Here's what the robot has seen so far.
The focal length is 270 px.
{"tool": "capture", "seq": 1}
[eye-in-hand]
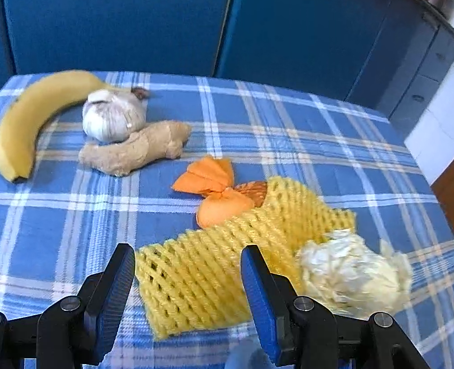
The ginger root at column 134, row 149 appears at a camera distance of 0.196 m.
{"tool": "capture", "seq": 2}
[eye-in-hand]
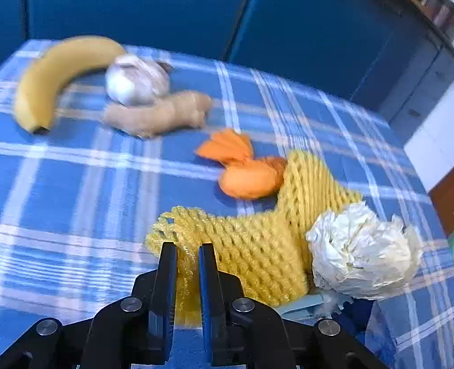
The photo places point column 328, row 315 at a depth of 0.149 m.
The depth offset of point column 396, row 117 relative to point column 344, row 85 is 0.289 m.
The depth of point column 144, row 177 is 0.181 m.
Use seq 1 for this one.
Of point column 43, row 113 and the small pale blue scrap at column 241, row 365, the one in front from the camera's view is the small pale blue scrap at column 241, row 365.
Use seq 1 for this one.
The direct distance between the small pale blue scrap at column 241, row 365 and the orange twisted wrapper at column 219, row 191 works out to 0.117 m.
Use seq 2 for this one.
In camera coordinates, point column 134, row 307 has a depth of 0.074 m.
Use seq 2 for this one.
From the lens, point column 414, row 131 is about 1.215 m away.
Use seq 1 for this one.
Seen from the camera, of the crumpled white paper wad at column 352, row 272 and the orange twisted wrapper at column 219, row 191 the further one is the orange twisted wrapper.
